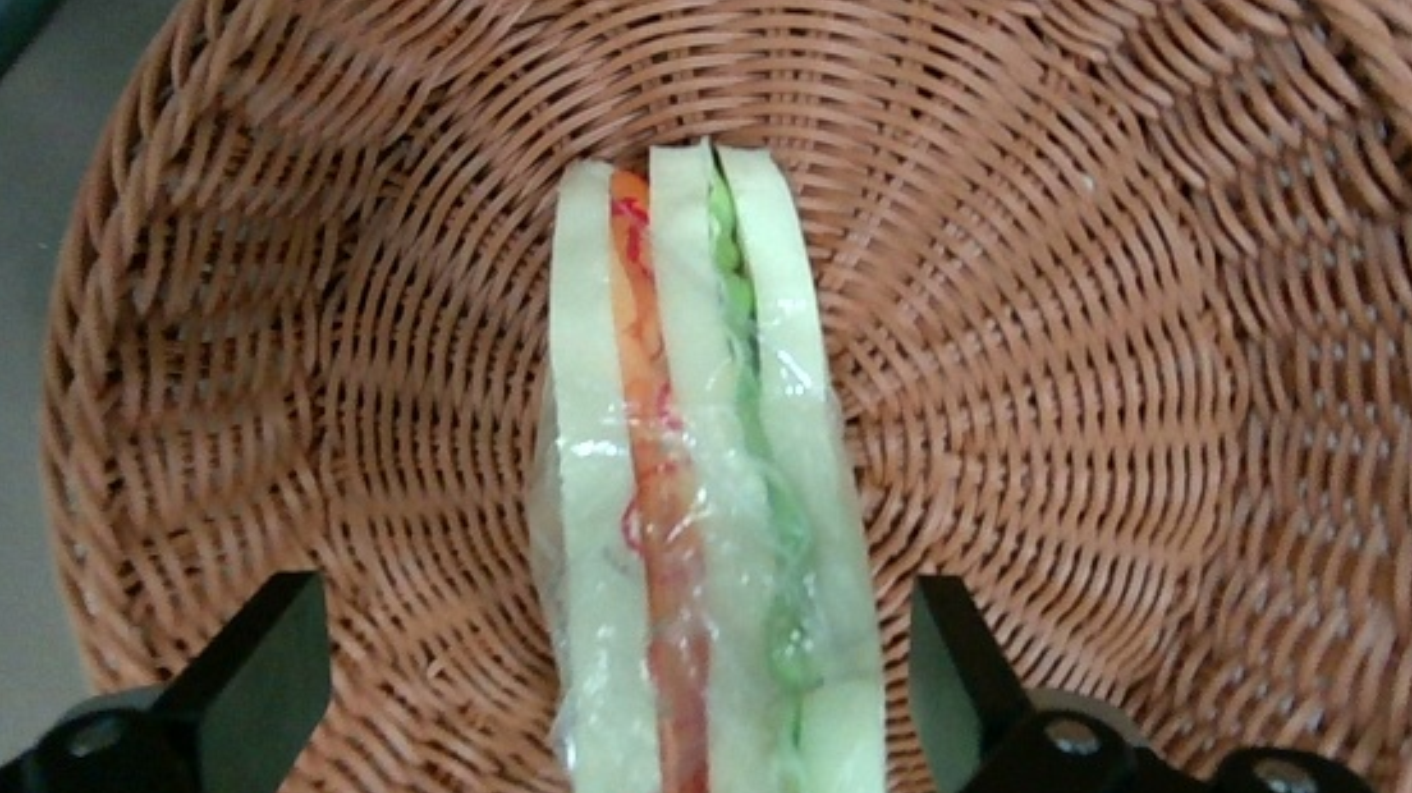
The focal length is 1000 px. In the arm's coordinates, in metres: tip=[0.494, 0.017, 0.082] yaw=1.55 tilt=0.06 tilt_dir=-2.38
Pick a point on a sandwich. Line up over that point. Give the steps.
Sandwich: pixel (689, 518)
Spot straight below the gripper: (626, 589)
Gap right in the image: about 0.011 m
Gap up in the image: about 0.012 m
Image right, in the arm's axes = (cos(yaw), sin(yaw)) = (cos(1.55), sin(1.55)) = (0.021, 1.000)
Image up, in the arm's axes = (-sin(yaw), cos(yaw)) = (-1.000, 0.021)
Move = gap right * image right + gap up * image up = 0.011 * (0.021, 1.000) + 0.012 * (-1.000, 0.021) = (-0.012, 0.011) m
Goal = tip + move = (0.494, 0.017) + (-0.012, 0.011) = (0.482, 0.028) m
Distance to move = sqrt((-0.012)^2 + 0.011^2) = 0.016 m
Lined up before moving (within 0.02 m)? 0.016 < 0.02, so yes
